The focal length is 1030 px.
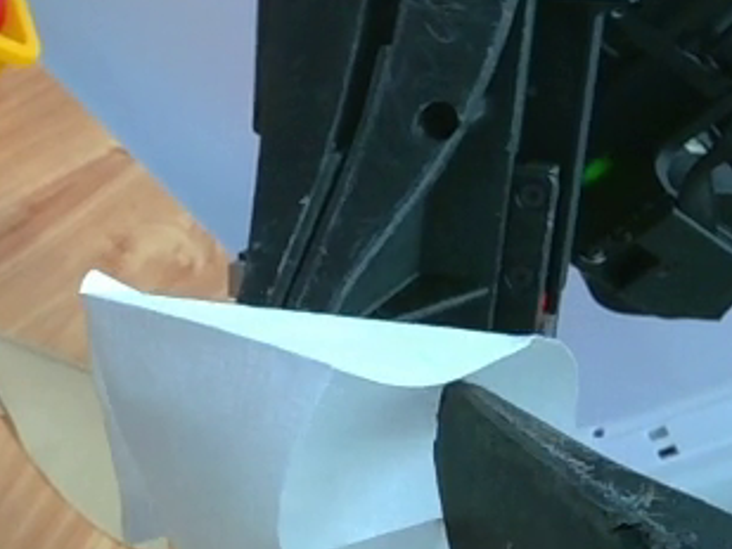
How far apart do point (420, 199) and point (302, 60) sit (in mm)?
38

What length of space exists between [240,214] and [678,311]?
1.742 feet

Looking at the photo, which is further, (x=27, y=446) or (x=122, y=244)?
(x=122, y=244)

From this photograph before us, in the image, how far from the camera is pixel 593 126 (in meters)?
0.310

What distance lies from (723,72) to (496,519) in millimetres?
204

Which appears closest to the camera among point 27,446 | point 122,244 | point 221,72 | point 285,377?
point 285,377

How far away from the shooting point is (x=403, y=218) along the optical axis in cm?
20.1

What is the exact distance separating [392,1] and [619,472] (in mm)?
128

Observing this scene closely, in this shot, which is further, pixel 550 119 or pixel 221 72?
pixel 221 72

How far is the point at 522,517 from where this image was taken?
120mm

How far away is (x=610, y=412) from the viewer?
0.848m

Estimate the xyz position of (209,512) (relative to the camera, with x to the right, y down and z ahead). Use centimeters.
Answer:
(-2.3, 3.6, 15.2)

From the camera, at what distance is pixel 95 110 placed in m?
0.821

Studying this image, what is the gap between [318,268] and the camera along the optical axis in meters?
0.193

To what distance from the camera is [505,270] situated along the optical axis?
0.231 m

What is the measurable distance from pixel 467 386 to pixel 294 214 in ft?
0.220

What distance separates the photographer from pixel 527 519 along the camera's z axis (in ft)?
0.392

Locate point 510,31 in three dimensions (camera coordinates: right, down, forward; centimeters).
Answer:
(2.7, -4.8, 21.4)

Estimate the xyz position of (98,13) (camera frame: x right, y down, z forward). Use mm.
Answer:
(-212, -209, 792)

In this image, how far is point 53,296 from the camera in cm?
59.1

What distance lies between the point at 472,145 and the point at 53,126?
0.551m

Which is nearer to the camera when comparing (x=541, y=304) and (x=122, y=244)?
(x=541, y=304)

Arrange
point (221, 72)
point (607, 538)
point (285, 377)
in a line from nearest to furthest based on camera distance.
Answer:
1. point (607, 538)
2. point (285, 377)
3. point (221, 72)
